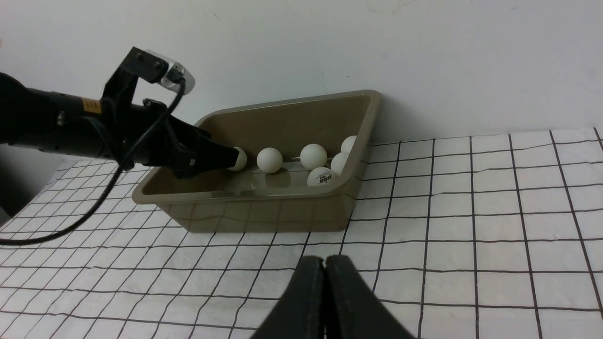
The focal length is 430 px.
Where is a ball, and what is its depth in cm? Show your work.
Pixel: (269, 160)
Opposite edges: (260, 151), (278, 169)
Apparent span = sqrt((278 - 260)^2 + (169 - 151)^2) = 25 px
Real span: about 3.9 cm
Depth = focal length * real span / apparent span = 430 * 3.9 / 25 = 67.1 cm
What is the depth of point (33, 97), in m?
0.361
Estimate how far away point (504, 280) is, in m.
0.398
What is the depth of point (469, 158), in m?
0.559
